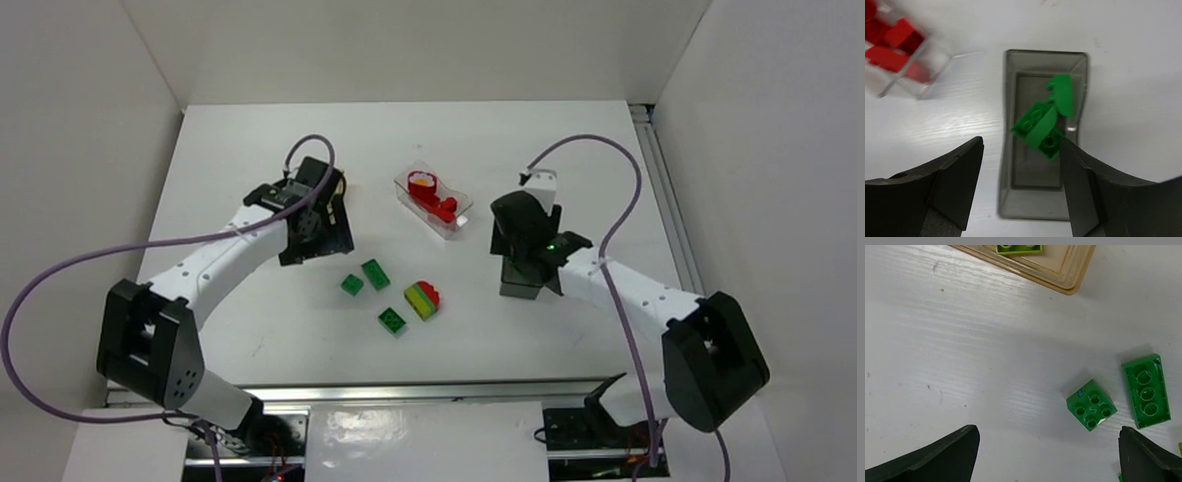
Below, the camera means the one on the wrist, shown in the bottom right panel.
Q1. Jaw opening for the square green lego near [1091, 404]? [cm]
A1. That'd be about 3.2 cm.

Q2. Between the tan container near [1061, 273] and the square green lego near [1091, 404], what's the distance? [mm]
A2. ~107 mm

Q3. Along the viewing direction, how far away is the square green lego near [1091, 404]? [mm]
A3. It's roughly 232 mm from the lens.

